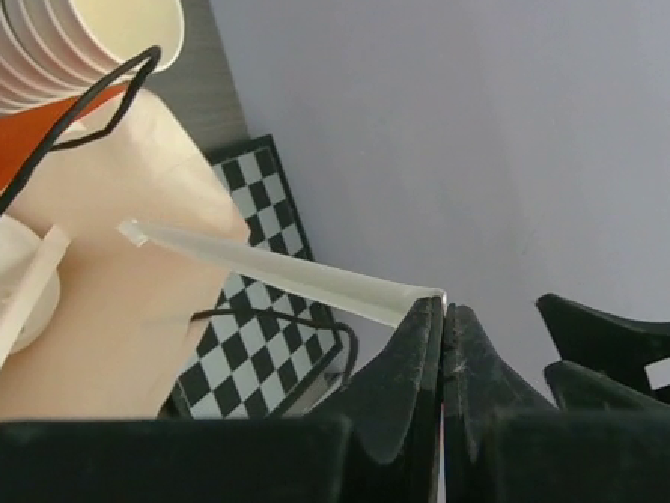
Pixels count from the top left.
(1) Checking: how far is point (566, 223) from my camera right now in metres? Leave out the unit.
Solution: 0.772
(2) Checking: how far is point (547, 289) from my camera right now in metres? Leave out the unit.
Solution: 0.805
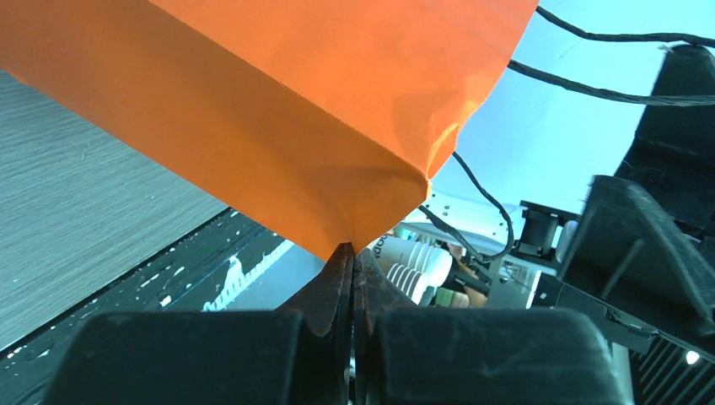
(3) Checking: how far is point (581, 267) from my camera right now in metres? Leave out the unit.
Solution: 0.197
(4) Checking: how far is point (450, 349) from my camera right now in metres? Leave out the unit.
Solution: 0.031
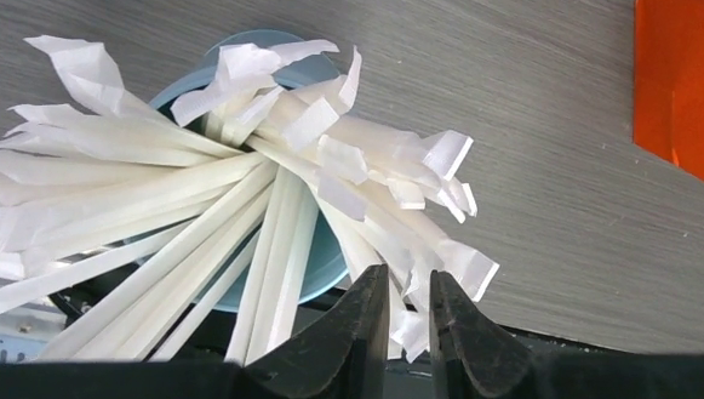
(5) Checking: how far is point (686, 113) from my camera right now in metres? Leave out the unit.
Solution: 0.315
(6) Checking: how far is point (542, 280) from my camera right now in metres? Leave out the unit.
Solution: 0.434
